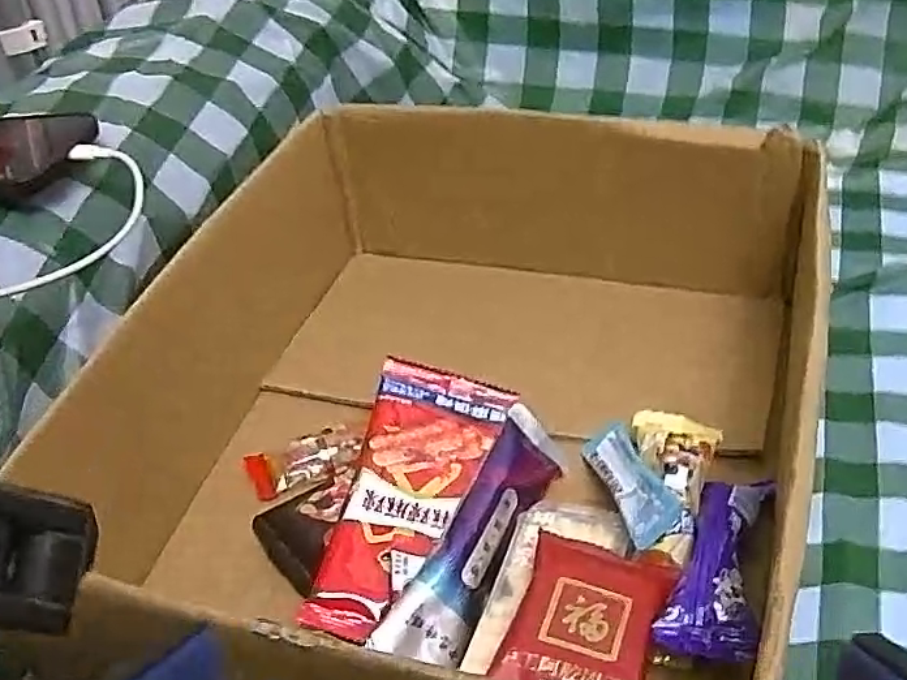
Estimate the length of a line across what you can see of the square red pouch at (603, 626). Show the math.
True span ≈ 4.7 cm
Edges: (520, 604), (651, 639)
Apparent span = √((651 - 520)² + (639 - 604)²) = 136 px
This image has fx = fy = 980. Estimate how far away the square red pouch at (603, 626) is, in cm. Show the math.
Depth = focal length × true span / apparent span = 980 × 4.7 / 136 = 33.9 cm
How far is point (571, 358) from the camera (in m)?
0.504
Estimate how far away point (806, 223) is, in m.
0.454
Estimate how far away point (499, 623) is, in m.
0.350
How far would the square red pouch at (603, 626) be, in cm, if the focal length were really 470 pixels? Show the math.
Depth = focal length × true span / apparent span = 470 × 4.7 / 136 = 16.2 cm
